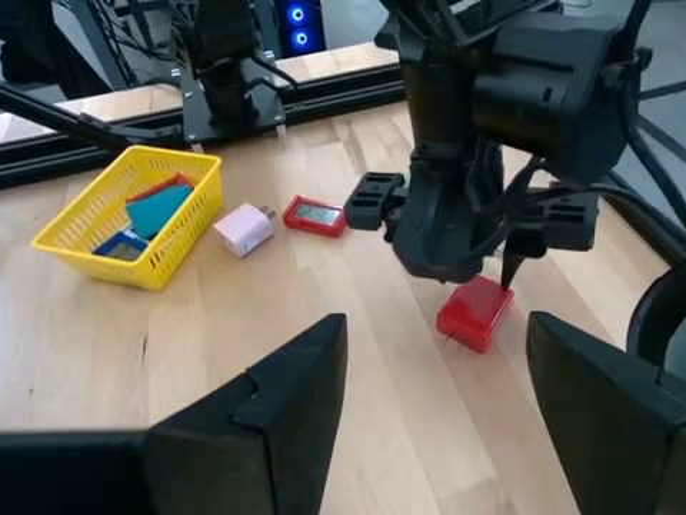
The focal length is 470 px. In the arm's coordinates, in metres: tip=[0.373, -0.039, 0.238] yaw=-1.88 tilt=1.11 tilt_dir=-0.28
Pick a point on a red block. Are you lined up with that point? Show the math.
Red block: pixel (472, 312)
Where the gripper would land if lowered vertically: below the image
Offset right in the image: about 0.037 m
Offset up in the image: about 0.165 m
Image right, in the arm's axes = (cos(yaw), sin(yaw)) = (cos(-1.88), sin(-1.88)) = (-0.304, -0.953)
Image up, in the arm's axes = (-sin(yaw), cos(yaw)) = (0.953, -0.304)
Move = offset right * image right + offset up * image up = 0.037 * (-0.304, -0.953) + 0.165 * (0.953, -0.304) = (0.146, -0.085) m
New position = tip + move = (0.373, -0.039) + (0.146, -0.085) = (0.519, -0.124) m
Length of the move = sqrt(0.146^2 + (-0.085)^2) = 0.169 m
Lined up (within 0.02 m)? 0.169 >= 0.02, so no
